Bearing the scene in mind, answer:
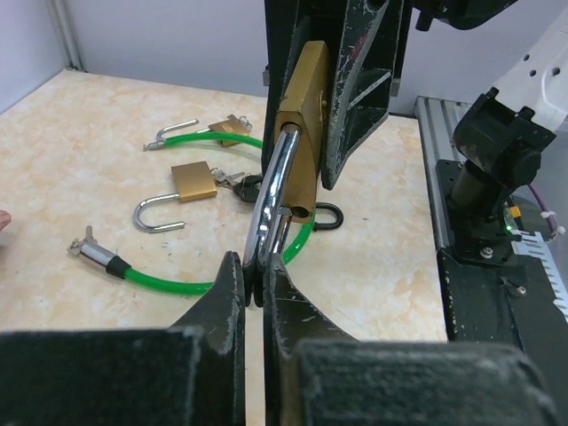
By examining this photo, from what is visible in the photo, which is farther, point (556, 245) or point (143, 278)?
point (556, 245)

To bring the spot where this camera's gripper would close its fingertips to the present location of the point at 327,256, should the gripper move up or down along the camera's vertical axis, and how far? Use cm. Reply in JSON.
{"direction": "down", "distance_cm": 3.2}

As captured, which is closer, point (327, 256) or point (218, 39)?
point (327, 256)

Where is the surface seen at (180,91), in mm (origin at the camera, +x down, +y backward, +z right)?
(-230, -714, -197)

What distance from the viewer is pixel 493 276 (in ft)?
1.463

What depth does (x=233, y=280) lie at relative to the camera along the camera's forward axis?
111mm

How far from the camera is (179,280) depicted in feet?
1.342

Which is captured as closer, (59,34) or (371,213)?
(371,213)

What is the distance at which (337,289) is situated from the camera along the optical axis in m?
0.420

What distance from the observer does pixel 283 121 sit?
0.458ft

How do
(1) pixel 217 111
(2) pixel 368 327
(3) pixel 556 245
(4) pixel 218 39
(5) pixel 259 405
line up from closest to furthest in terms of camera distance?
1. (5) pixel 259 405
2. (2) pixel 368 327
3. (3) pixel 556 245
4. (1) pixel 217 111
5. (4) pixel 218 39

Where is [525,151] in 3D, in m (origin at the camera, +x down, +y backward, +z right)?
(-0.064, -0.411, 0.249)

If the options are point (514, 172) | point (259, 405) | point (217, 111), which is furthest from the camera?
point (217, 111)

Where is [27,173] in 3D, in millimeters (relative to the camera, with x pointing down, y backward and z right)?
(-56, -514, -363)

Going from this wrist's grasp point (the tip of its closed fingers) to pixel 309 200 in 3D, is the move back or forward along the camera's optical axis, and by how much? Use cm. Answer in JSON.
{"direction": "forward", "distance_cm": 1.9}

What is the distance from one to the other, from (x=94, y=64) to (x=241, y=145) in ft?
1.521

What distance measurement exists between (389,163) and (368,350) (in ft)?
1.931

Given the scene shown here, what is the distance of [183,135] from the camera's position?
0.582m

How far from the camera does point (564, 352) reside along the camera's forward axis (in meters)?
0.382

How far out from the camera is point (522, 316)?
16.07 inches

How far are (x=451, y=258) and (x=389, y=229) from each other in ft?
0.257

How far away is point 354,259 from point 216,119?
1.159 ft

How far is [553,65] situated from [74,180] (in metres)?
0.574

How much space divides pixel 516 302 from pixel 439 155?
0.267 metres

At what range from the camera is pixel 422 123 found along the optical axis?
2.243 feet

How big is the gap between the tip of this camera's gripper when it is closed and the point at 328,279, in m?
0.292

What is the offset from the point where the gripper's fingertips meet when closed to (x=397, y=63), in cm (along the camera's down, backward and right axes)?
(-9.6, -5.2, 6.8)
